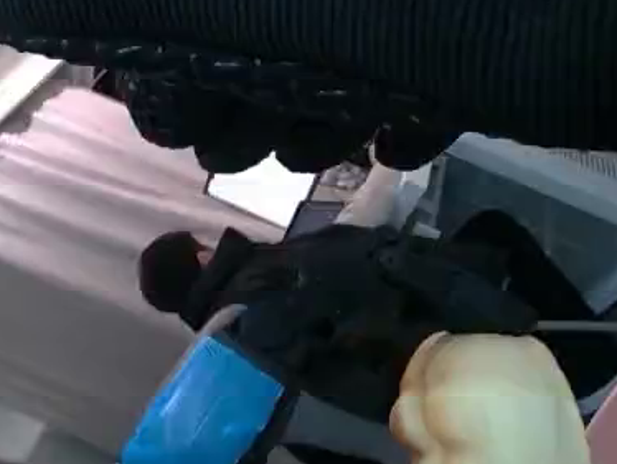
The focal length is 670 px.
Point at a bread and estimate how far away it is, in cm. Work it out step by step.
Pixel: (485, 415)
Opposite edges: (393, 433), (584, 438)
Span in pixels = sqrt((584 - 393)^2 + (438 - 433)^2) = 191 px
Actual span: about 4.7 cm
Distance = focal length * actual span / span in pixels = 670 * 4.7 / 191 = 16.5 cm
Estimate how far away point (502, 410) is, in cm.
16.4
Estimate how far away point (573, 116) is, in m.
0.09
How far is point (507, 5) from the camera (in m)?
0.09
